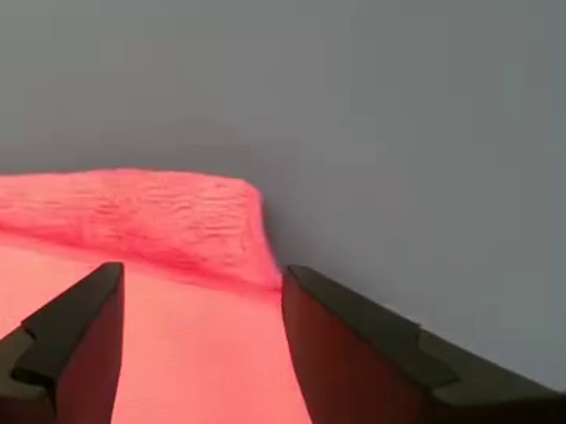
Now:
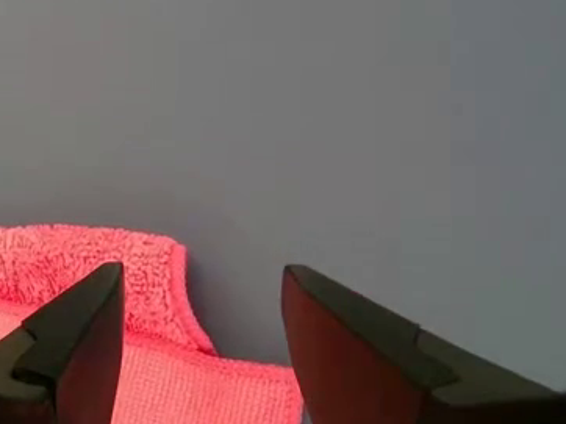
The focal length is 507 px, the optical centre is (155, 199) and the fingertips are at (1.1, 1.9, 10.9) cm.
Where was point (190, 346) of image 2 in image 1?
[267, 286]
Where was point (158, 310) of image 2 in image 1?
[234, 252]
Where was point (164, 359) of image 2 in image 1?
[239, 300]
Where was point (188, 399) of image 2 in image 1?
[263, 338]
